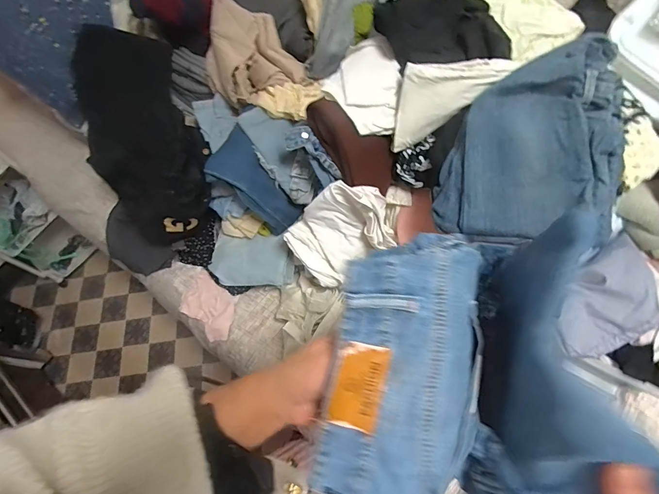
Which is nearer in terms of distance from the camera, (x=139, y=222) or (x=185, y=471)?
(x=185, y=471)

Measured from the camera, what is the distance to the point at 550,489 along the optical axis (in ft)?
0.882

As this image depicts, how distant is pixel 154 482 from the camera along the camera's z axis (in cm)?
27.7

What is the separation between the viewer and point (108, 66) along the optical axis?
2.964 feet

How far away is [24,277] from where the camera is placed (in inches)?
57.68

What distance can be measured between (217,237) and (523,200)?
2.226 ft

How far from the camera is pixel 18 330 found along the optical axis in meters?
1.281

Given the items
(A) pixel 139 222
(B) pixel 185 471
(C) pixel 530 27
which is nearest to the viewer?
(B) pixel 185 471

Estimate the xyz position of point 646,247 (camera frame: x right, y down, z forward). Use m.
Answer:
(0.503, 0.001, 0.600)

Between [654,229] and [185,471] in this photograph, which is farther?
[654,229]

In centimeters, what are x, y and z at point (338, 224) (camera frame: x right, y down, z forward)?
(1.7, -4.2, 69.6)

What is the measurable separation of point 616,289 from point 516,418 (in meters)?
0.406

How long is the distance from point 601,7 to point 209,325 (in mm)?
1180

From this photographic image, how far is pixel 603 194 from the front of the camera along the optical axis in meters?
0.484

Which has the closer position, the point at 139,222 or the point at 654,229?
the point at 654,229

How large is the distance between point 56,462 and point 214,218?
2.344 ft

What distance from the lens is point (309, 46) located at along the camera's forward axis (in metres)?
0.760

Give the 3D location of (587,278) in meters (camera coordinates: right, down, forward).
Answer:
(0.403, 0.049, 0.590)

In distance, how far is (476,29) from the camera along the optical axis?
2.083 ft

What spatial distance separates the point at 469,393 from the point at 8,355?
1.556m

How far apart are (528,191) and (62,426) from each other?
1.878ft

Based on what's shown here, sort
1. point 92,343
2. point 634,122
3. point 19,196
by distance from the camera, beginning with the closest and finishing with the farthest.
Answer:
point 634,122, point 19,196, point 92,343

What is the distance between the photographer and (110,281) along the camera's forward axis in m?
1.440
